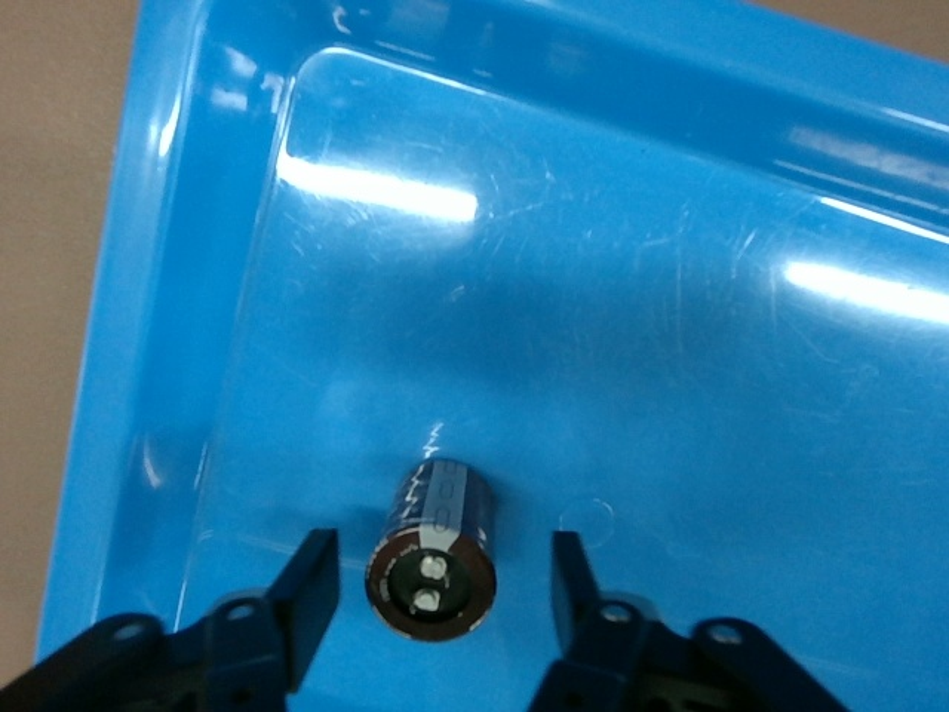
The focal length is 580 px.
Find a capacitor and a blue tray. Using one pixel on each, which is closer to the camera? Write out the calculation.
Capacitor: at (432, 545), depth ≈ 13.3 cm
Blue tray: at (595, 298), depth ≈ 16.0 cm
Depths: 13.3 < 16.0
Answer: capacitor
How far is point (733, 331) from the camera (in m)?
0.161
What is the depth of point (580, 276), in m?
0.158
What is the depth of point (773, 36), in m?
0.117
